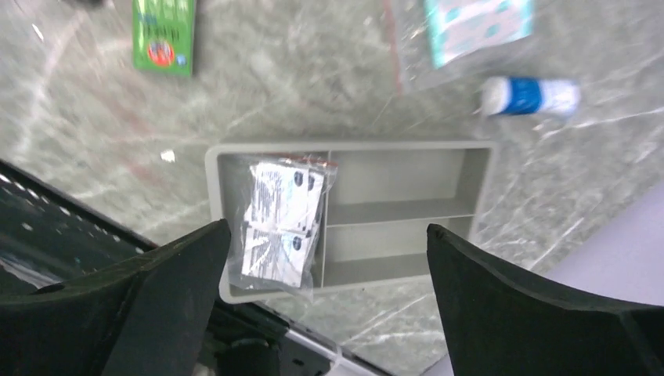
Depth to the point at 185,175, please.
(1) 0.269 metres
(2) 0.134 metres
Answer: 1
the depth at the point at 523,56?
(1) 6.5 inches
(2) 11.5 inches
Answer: 2
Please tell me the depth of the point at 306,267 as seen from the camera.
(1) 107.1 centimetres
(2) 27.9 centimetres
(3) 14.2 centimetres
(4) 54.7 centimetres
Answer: 2
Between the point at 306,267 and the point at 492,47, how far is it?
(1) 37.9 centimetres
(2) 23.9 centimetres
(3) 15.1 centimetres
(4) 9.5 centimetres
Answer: 2
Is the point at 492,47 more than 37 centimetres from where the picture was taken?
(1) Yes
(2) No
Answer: 2
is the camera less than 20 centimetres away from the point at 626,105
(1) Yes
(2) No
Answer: 2
